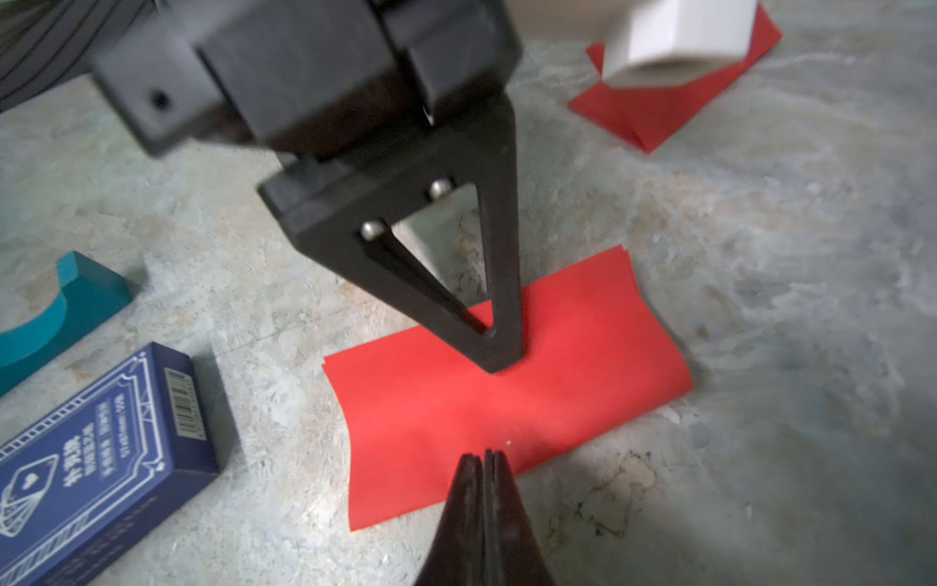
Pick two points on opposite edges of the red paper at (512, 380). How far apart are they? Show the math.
True size ≈ 11.9 cm
Endpoints: (351, 442), (659, 325)
Size in pixels = √((659 - 351)² + (442 - 325)²) = 329 px
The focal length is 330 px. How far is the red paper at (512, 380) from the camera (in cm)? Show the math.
Depth = focal length × true size / size in pixels = 330 × 11.9 / 329 = 11.9 cm
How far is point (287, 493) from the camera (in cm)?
11.8
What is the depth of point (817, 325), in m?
0.11
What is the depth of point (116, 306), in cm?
17.5
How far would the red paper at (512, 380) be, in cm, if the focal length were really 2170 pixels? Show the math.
Depth = focal length × true size / size in pixels = 2170 × 11.9 / 329 = 78.5 cm
